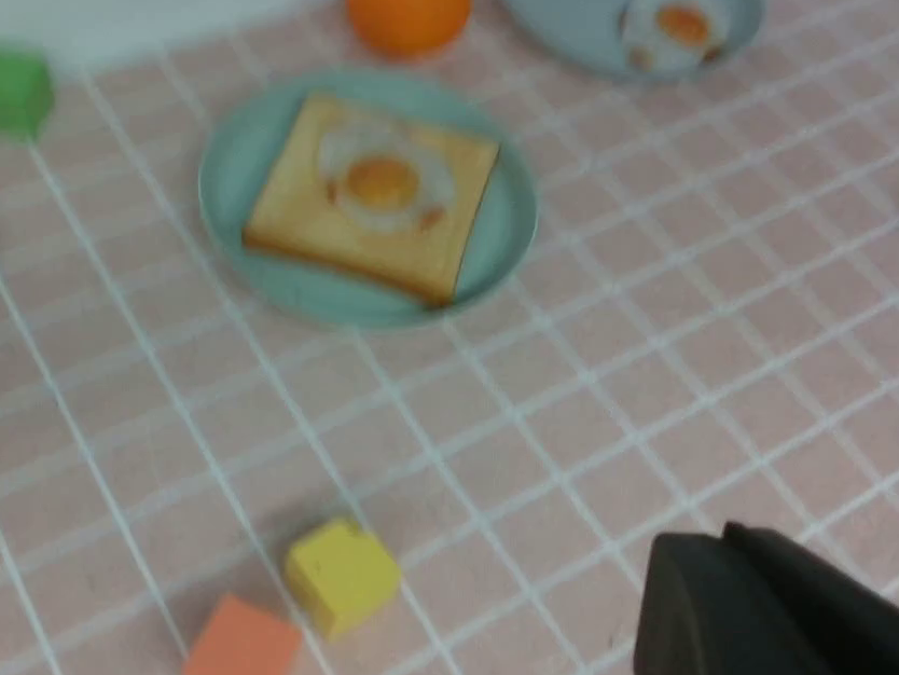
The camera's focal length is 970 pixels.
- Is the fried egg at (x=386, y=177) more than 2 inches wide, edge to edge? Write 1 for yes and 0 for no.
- 1
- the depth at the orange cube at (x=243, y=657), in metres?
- 0.373 metres
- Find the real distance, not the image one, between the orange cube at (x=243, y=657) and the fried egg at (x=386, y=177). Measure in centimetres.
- 27.6 centimetres
